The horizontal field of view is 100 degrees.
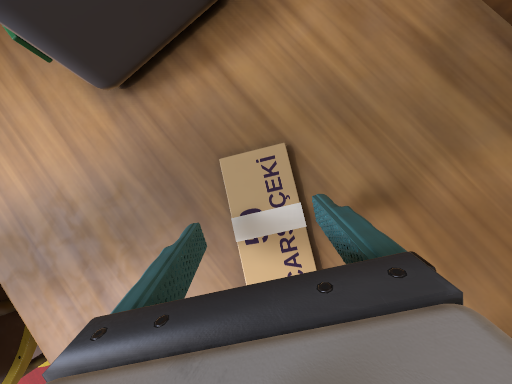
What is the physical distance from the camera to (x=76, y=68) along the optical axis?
0.646 feet

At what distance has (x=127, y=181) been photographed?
0.792 ft

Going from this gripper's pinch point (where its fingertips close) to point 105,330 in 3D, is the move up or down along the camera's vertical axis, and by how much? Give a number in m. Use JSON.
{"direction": "down", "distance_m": 0.018}

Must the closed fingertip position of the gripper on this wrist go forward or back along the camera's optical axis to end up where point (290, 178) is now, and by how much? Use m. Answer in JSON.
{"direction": "forward", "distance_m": 0.032}

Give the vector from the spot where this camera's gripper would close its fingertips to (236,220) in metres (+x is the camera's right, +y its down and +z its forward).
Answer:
(-0.021, 0.003, 0.033)

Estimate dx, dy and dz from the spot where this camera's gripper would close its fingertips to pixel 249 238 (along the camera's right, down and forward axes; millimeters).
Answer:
(-8, 21, 31)

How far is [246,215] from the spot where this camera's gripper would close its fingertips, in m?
0.035

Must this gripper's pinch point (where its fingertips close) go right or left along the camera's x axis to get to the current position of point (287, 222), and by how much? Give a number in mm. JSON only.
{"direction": "right", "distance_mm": 29}

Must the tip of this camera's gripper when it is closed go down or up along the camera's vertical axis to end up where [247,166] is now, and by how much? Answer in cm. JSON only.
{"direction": "up", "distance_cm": 5.1}

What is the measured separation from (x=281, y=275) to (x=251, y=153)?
12.4cm

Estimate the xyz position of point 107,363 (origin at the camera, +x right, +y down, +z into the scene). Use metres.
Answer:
(-0.039, 0.045, 0.057)

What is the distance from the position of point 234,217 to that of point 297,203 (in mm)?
64

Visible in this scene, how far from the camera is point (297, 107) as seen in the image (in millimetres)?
231

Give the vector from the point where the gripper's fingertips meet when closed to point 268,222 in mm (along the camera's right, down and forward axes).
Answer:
(11, 5, 30)

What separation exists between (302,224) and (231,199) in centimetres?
7.5

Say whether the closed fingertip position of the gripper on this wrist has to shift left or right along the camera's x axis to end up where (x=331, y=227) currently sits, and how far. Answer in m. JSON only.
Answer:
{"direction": "right", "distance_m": 0.045}

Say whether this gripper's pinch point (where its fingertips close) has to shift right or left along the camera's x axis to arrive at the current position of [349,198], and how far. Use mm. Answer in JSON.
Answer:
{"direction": "right", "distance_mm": 93}

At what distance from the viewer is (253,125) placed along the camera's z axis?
0.234 metres

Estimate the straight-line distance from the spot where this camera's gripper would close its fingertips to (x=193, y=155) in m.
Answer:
0.110

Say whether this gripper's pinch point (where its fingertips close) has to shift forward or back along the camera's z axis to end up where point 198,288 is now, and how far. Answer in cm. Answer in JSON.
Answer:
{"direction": "forward", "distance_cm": 4.1}
